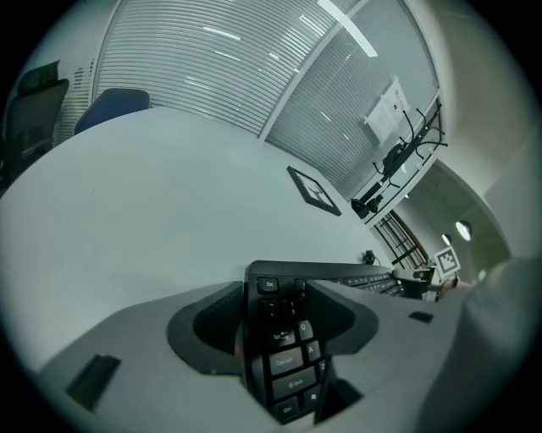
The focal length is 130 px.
In camera coordinates, pixel (x=214, y=219) has a depth of 0.140 meters.
In camera coordinates, pixel (x=242, y=254) has a depth of 0.128 meters.
The camera sees pixel (x=358, y=210) at a depth of 0.795 meters.
Relative to the camera, pixel (x=193, y=126) sits at a depth of 0.321 meters.
Between pixel (x=331, y=167) and pixel (x=344, y=298), the one lying at greater depth is pixel (x=331, y=167).
